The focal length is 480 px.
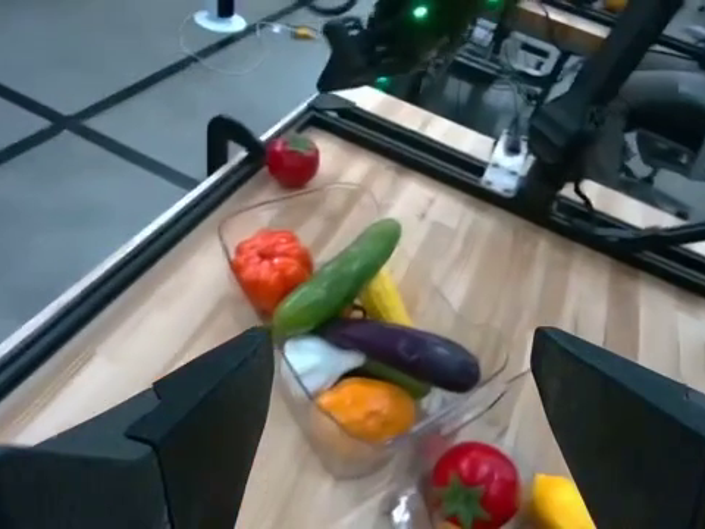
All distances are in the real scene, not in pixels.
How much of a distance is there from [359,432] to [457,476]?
0.083 m

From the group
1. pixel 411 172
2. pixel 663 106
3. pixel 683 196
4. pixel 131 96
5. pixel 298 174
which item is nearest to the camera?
pixel 298 174

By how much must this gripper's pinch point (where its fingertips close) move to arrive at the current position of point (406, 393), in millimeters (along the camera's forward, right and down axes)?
(311, 34, 94)

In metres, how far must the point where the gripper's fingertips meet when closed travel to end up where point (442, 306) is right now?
0.462

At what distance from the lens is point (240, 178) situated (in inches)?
24.63

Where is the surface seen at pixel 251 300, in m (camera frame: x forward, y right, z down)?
(0.435, -0.091, 0.033)

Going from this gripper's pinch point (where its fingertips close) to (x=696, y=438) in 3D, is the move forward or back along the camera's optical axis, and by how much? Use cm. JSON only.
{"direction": "back", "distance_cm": 5.0}

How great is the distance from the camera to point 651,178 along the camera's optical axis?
193.4 cm

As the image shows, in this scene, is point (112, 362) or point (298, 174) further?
point (298, 174)

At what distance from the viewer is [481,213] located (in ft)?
2.273

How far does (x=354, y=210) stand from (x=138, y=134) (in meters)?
1.709

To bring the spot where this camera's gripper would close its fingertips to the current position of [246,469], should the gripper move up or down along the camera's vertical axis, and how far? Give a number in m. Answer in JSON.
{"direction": "down", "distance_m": 0.019}

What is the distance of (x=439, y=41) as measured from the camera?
1.396 feet

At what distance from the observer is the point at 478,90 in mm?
2654

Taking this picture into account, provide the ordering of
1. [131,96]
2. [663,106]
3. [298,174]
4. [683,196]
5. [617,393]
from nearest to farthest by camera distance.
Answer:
[617,393], [298,174], [663,106], [683,196], [131,96]

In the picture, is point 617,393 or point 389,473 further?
point 389,473

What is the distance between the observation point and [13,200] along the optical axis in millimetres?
1649

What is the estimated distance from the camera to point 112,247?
159.2 centimetres

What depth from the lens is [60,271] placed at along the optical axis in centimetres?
149.4

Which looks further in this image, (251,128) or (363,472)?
(251,128)

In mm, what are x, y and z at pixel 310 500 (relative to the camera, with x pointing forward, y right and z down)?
(390, -35, 195)

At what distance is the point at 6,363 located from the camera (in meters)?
0.406

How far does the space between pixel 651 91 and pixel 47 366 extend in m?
1.993

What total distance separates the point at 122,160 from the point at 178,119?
362 mm

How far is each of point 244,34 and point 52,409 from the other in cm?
282.3

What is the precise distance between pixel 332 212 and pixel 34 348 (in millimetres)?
359

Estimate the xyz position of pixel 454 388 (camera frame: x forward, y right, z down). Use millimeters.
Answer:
(410, 89, 108)
